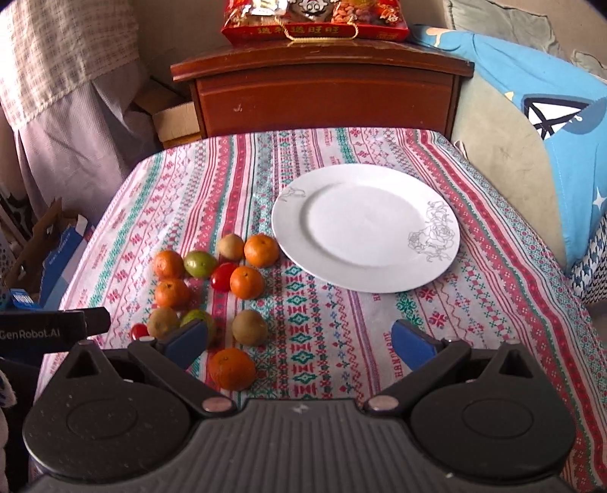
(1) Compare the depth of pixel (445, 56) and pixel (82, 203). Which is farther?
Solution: Pixel (82, 203).
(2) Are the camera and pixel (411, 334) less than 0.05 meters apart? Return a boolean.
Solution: False
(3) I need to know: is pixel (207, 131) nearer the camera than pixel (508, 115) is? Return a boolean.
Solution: False
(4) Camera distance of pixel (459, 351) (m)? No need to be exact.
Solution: About 0.08 meters.
